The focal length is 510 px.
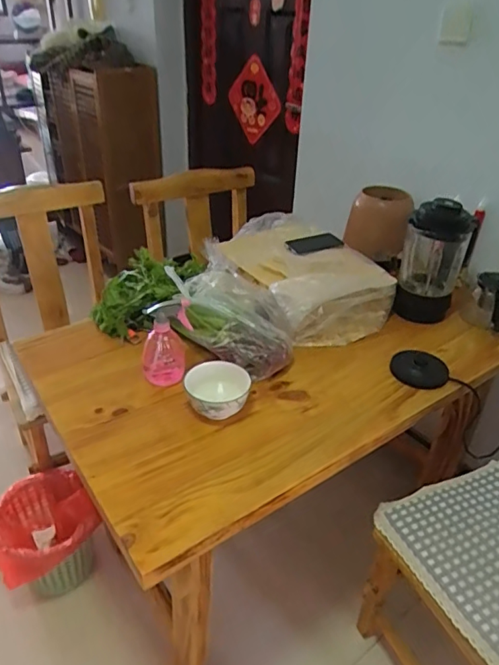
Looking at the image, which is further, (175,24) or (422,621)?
(175,24)

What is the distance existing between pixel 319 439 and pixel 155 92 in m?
2.317

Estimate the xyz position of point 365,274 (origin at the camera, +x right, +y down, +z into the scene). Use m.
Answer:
(0.305, -0.152, 1.333)

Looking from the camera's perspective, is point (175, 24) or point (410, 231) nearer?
point (410, 231)

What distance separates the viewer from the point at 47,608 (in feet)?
4.751

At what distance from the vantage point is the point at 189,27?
8.227ft

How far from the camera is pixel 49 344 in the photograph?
117.7 centimetres

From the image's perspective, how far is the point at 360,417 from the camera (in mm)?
1009

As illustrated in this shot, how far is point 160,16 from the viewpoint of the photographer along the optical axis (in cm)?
231.2

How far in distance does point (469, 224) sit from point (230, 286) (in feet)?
1.962

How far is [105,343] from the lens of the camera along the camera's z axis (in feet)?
3.950

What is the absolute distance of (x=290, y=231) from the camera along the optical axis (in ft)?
4.982

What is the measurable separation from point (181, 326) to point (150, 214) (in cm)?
69.2

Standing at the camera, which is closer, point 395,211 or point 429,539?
point 429,539

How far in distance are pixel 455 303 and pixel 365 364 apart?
0.468 meters

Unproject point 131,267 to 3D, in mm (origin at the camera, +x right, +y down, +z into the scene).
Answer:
(-315, -173, 1348)

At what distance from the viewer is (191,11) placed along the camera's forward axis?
96.46 inches

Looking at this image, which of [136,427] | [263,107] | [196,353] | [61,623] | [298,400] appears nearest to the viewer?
[136,427]

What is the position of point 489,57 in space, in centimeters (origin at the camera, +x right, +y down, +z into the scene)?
(67.4, -77.5, 142.4)

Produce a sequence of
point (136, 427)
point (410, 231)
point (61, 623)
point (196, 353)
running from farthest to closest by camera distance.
1. point (61, 623)
2. point (410, 231)
3. point (196, 353)
4. point (136, 427)

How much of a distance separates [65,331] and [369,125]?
1.193m

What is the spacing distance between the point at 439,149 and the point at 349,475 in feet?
4.135

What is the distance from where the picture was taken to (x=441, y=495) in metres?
1.201
